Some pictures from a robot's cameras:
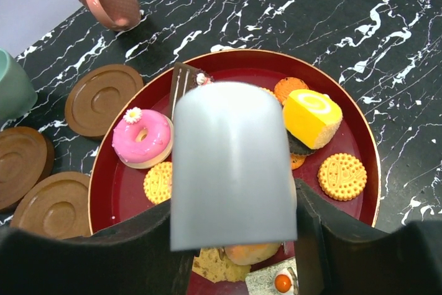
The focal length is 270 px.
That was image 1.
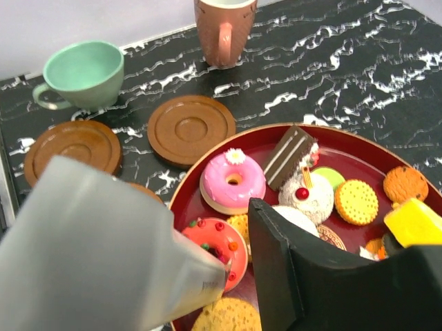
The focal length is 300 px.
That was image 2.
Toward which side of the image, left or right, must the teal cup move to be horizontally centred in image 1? Right.
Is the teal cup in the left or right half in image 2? Left.
